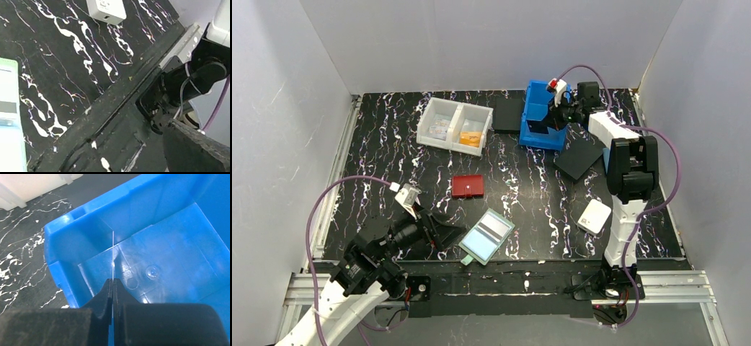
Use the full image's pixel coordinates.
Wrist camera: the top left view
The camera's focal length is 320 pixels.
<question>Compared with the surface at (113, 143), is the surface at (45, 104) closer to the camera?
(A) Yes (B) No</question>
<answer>(A) Yes</answer>
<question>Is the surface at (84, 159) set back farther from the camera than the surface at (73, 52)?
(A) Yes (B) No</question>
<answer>(B) No</answer>
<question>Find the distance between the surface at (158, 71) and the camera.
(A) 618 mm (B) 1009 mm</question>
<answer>(A) 618 mm</answer>
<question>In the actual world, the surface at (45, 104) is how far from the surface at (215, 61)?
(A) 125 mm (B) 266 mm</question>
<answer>(B) 266 mm</answer>
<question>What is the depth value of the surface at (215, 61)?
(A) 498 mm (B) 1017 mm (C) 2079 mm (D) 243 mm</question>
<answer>(A) 498 mm</answer>
